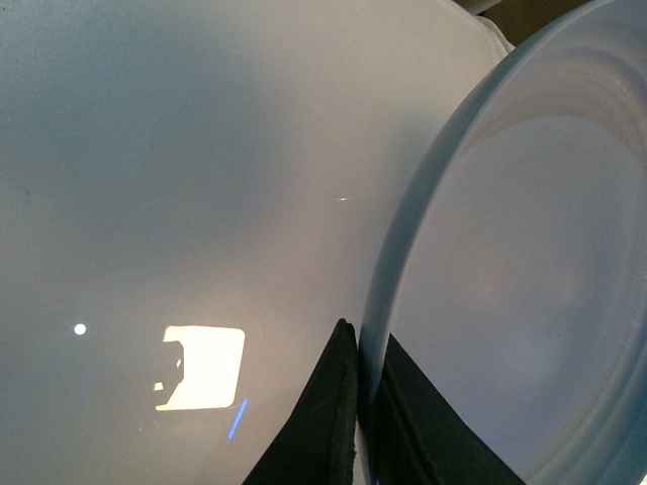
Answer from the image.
camera proximity pixel (498, 309) vs pixel (159, 194)	pixel (498, 309)
the plate at (526, 293) → pixel (541, 282) length	0.9cm
the plate at (526, 293) depth	14.7cm
pixel (265, 393) camera distance	35.5cm
camera range to pixel (541, 282)	15.1cm
pixel (204, 233) camera distance	33.0cm
